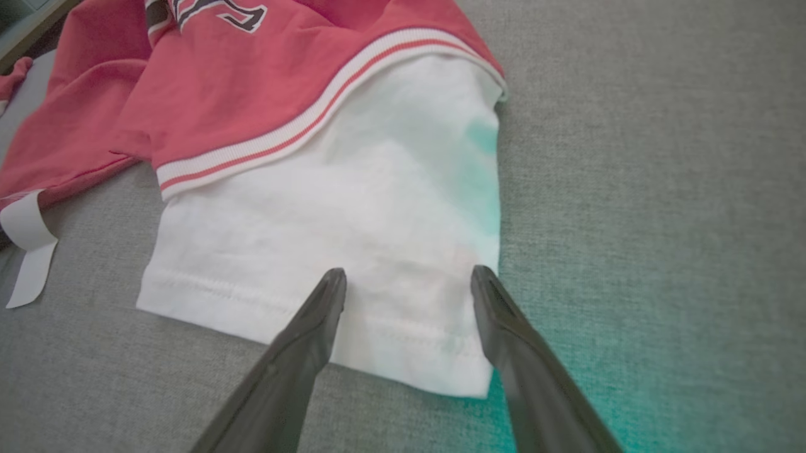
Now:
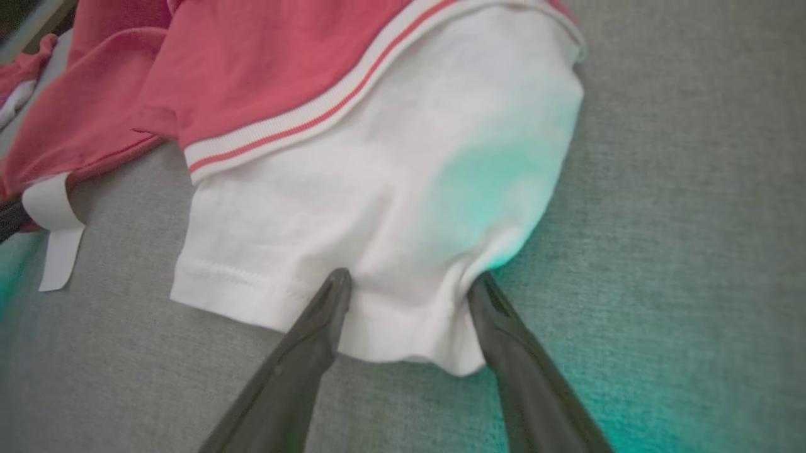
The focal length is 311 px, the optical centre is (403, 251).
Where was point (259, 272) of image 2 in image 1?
[222, 280]
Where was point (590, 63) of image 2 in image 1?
[515, 102]
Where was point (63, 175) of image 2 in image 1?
[36, 192]
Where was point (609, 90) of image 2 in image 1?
[530, 124]
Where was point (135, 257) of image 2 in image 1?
[102, 270]
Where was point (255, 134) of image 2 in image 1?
[225, 156]
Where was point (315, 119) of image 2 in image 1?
[280, 145]
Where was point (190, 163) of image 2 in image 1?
[162, 182]
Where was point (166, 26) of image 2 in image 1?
[146, 58]
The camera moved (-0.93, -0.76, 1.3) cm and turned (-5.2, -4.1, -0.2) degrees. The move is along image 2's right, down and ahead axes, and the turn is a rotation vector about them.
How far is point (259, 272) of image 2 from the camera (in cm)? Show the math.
Same point in image 1: (222, 280)
Lens distortion: small
With the camera's turn undone = (222, 280) rotated by (5.2, 4.1, 0.2) degrees = (251, 251)
Disparity in y = 251 - 272 = -21 px
Pixels from centre = 251 - 251 = 0 px
Depth = (focal length * move down - pixels from centre * move ahead) / disparity = (311 * (-0.76) - 0 * 1.3) / (-21) = (-236.36 - 0) / (-21) = -236.36 / (-21) = 11.3 cm
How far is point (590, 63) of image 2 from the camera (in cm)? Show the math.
Same point in image 1: (515, 102)
Lens distortion: small
With the camera's turn undone = (515, 102) rotated by (5.2, 4.1, 0.2) degrees = (548, 61)
Disparity in x = 548 - 590 = -42 px
Pixels from centre = 548 - 403 = 145 px
Depth = (focal length * move right - pixels from centre * move ahead) / disparity = (311 * (-0.93) - 145 * 1.3) / (-42) = (-289.23 - 188.5) / (-42) = -477.73 / (-42) = 11.4 cm
